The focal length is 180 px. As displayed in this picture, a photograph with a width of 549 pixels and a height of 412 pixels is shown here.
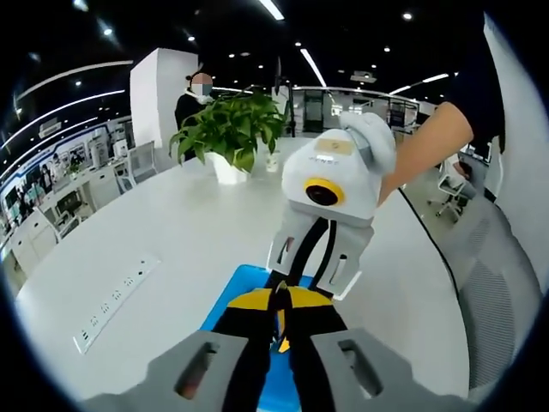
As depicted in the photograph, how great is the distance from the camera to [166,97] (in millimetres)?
2156

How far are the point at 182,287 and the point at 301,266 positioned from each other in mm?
220

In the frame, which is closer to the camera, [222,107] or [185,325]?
[185,325]

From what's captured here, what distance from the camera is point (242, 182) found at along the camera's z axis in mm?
652

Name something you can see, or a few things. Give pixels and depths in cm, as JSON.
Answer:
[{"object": "potted plant", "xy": [227, 134], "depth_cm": 49.2}, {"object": "container", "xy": [236, 291], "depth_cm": 21.5}]

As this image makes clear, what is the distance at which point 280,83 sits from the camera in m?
1.51

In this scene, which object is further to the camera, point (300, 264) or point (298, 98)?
point (298, 98)

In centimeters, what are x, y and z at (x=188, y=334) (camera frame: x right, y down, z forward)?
(-12.2, 17.2, 17.8)

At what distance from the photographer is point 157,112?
211.6 centimetres

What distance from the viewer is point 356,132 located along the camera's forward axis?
0.11 m

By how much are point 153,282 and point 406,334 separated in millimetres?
413

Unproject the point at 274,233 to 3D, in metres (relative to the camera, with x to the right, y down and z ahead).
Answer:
(-0.008, 0.055, 0.382)

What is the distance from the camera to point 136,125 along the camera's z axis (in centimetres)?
232.4

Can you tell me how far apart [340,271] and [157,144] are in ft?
10.59

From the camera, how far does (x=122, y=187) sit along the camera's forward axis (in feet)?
5.59

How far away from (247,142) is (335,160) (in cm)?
46.8

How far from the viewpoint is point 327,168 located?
0.10 metres
